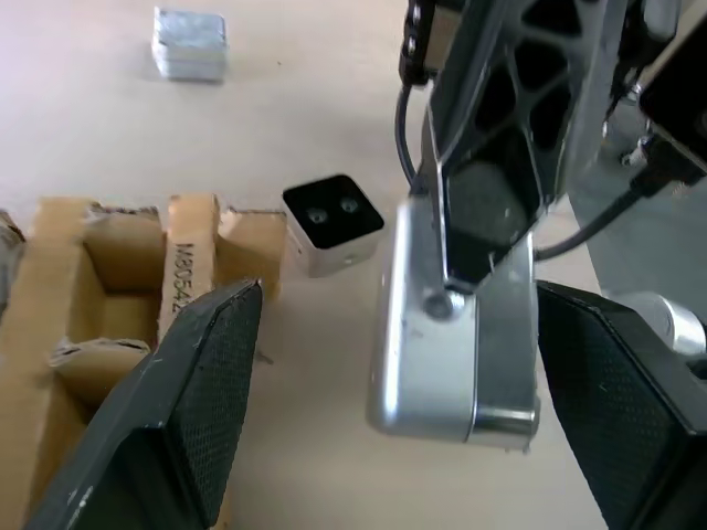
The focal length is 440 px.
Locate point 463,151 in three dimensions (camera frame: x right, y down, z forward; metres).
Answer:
(0.017, -0.018, 0.068)

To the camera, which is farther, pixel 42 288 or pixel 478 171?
pixel 42 288

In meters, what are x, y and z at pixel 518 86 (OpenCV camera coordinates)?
(0.025, -0.027, 0.064)

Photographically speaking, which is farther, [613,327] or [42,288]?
[42,288]

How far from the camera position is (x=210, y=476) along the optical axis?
67mm

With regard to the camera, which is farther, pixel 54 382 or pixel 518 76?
pixel 54 382

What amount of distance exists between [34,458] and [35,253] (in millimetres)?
68

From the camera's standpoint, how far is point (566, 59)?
6.3 centimetres

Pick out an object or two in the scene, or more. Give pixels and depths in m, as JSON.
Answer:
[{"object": "cardboard divider tray", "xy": [99, 287], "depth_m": 0.163}]

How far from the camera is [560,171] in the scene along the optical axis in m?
0.064

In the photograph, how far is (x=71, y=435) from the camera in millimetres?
131

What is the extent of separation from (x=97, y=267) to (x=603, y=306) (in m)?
0.162

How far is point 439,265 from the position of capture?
0.076 meters

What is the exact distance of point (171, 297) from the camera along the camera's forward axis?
145 mm

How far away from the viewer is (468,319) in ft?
0.249

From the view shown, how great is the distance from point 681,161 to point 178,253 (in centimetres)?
16.8

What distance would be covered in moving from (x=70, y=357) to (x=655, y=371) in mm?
141

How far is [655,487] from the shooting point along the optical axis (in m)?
0.061
